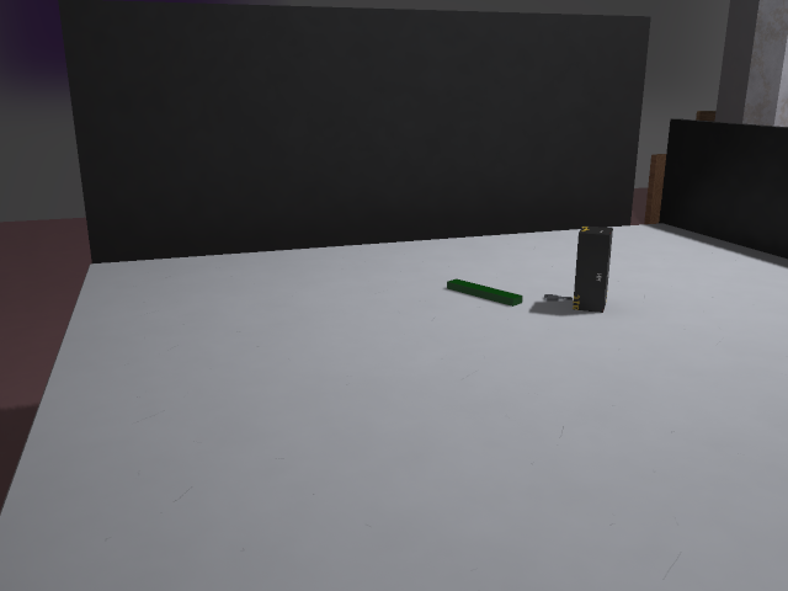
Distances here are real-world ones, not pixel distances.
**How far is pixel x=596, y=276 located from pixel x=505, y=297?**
125 millimeters

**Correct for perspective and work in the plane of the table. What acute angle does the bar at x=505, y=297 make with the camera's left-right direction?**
46°

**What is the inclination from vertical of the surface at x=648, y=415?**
90°

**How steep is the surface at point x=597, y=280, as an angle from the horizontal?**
90°

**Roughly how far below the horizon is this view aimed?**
17°

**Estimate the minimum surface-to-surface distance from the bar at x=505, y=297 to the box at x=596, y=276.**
70 millimeters

